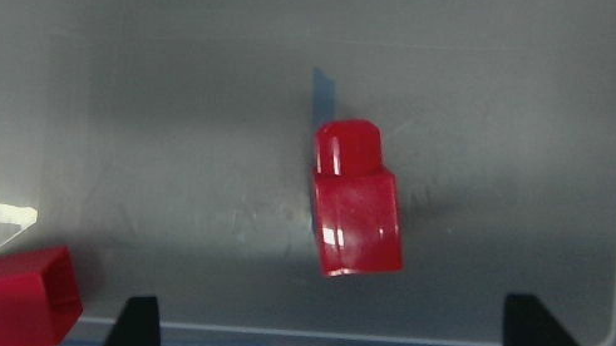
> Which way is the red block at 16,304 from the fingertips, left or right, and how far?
Left: 4.6 inches
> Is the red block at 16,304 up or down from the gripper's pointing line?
Down
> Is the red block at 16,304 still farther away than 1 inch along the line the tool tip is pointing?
Yes
